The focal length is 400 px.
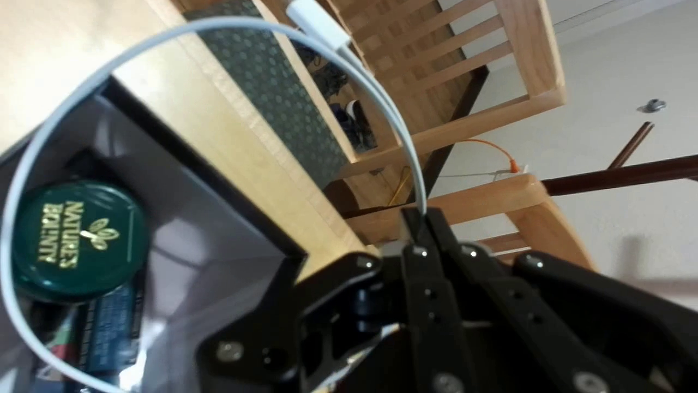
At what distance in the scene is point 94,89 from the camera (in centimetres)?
16.2

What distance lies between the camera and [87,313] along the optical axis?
8.33 inches

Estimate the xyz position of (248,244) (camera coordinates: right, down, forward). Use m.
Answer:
(-0.058, 0.027, 0.226)

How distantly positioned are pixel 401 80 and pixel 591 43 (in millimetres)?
1872

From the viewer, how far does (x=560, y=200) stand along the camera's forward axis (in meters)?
1.237

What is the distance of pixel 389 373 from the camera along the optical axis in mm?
82

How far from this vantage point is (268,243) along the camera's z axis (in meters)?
0.215

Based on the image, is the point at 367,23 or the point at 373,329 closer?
the point at 373,329

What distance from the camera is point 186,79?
0.292 meters

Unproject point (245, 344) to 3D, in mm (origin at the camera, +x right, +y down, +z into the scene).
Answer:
(-23, 32, 87)

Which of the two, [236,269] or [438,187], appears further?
[438,187]

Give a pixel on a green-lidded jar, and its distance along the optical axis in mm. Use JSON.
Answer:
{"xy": [82, 240], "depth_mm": 136}

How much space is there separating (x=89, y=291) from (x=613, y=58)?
228.6 centimetres

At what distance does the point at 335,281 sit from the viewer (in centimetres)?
11.1

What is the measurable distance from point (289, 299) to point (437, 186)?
5.327ft

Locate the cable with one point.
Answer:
(322, 24)

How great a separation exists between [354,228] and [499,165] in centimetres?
109.1

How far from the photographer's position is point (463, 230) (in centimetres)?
136.7

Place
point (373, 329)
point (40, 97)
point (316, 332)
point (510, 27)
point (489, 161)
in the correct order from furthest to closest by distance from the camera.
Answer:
1. point (489, 161)
2. point (510, 27)
3. point (40, 97)
4. point (373, 329)
5. point (316, 332)
